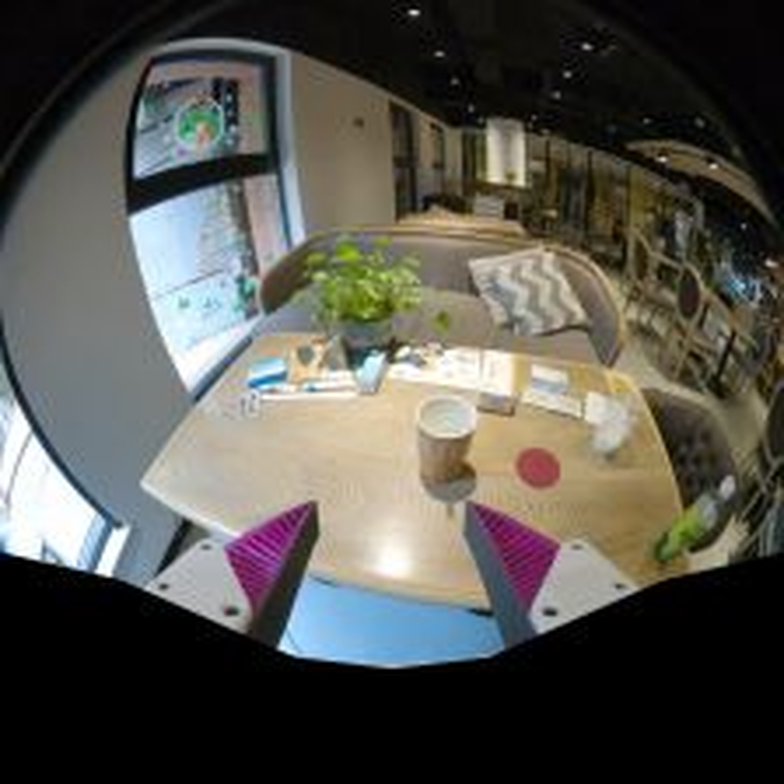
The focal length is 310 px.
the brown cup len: 13.7 centimeters.
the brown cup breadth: 7.5 centimeters.
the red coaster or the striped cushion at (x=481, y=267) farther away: The striped cushion.
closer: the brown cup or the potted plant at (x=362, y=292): The brown cup.
